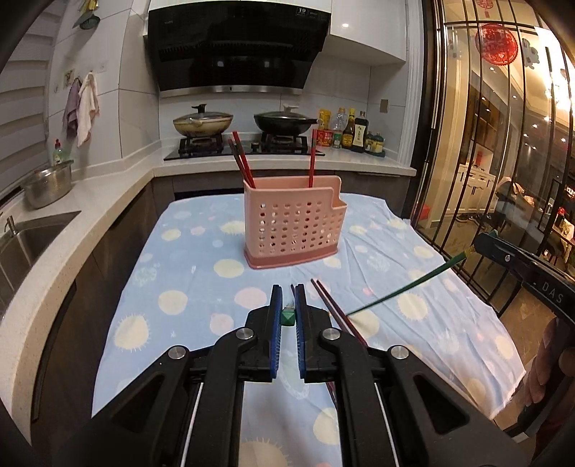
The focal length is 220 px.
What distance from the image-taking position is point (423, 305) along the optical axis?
324mm

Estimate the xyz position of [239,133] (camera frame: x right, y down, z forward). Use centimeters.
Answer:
(-31.0, -63.3, 127.9)

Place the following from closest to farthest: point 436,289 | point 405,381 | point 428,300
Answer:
1. point 405,381
2. point 428,300
3. point 436,289

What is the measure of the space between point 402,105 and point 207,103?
118.6cm

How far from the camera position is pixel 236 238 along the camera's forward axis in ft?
1.498

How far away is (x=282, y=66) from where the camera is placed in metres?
1.006

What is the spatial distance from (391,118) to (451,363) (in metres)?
1.390

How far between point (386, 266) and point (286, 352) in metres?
0.272

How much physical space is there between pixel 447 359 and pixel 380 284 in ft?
0.615

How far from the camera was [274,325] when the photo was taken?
0.270 feet

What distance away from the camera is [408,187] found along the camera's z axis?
3.724 ft

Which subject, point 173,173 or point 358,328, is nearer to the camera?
point 358,328

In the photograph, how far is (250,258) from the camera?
1.263 feet

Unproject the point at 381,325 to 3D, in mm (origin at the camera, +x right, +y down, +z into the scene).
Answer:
(140, 138, 291)

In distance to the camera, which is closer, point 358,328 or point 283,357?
point 283,357

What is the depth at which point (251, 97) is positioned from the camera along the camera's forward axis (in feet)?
3.868

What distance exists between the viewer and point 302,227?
0.372 meters

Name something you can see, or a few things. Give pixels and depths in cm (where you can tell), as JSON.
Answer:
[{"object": "cloth-covered table", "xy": [187, 252], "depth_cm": 40.1}, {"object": "green chopstick", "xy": [288, 318]}, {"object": "pink holder", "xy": [295, 230], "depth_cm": 37.0}]
